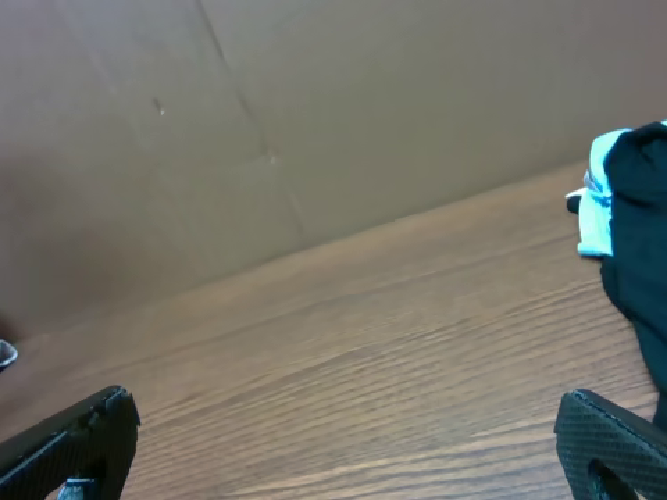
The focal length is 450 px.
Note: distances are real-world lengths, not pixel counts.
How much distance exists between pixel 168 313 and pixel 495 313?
0.445 m

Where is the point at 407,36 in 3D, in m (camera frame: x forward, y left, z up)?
(0.534, -0.089, 0.255)

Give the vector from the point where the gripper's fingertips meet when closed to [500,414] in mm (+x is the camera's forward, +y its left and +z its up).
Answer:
(204, -110, -76)

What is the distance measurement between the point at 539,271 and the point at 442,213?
20.2 centimetres

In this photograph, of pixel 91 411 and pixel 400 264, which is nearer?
pixel 91 411

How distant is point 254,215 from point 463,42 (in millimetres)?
350

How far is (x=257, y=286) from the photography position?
60.8 cm

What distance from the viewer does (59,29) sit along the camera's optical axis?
20.62 inches

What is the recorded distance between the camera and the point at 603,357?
307 millimetres

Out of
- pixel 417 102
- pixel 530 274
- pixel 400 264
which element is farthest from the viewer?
pixel 417 102

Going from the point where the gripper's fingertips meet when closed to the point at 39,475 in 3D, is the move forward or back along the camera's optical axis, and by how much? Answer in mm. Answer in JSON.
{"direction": "back", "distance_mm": 27}

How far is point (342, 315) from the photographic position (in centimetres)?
47.3

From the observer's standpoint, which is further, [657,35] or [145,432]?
[657,35]

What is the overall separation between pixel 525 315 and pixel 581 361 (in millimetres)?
66

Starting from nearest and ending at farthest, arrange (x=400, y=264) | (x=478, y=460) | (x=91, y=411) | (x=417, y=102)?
(x=91, y=411) → (x=478, y=460) → (x=400, y=264) → (x=417, y=102)

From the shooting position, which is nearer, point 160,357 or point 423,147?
point 160,357

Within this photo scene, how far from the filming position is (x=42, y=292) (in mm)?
695

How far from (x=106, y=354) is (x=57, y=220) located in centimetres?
20.5

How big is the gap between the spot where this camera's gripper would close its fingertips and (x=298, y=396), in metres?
0.308

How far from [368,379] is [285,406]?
7.4 cm

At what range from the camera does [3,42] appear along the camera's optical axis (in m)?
0.529

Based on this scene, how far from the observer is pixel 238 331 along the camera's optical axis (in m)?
0.521

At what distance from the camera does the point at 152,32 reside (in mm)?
528

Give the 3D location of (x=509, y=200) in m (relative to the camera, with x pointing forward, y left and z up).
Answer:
(0.564, -0.223, 0.062)

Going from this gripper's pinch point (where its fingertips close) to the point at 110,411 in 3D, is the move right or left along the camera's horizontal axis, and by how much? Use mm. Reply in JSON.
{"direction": "left", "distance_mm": 45}

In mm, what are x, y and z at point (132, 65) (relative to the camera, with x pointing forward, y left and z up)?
(543, 240, 221)

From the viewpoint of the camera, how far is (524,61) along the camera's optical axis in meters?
0.544
